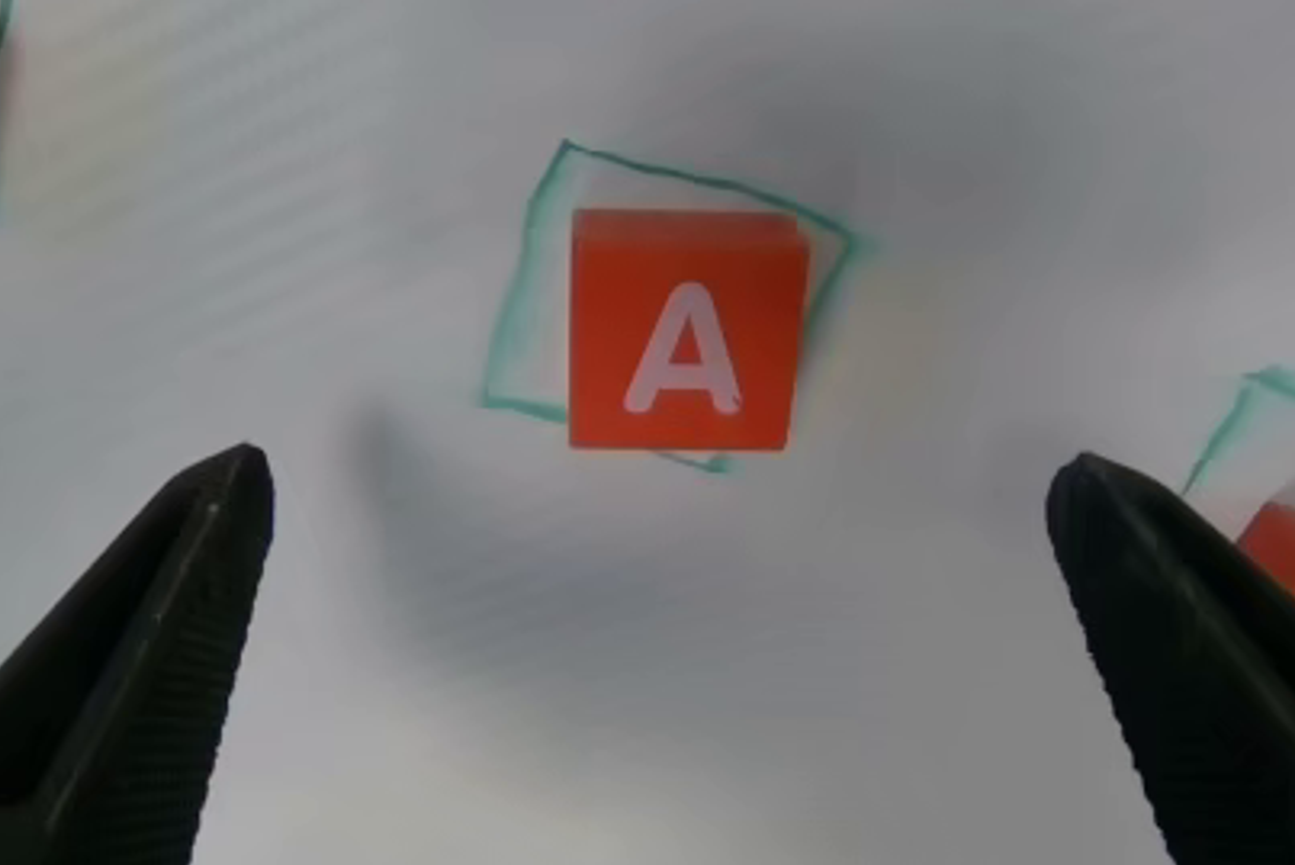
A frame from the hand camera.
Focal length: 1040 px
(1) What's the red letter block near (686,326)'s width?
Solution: 2.9 centimetres
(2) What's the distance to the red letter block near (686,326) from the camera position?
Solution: 13.2 centimetres
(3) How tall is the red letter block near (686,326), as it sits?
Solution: 1.6 centimetres
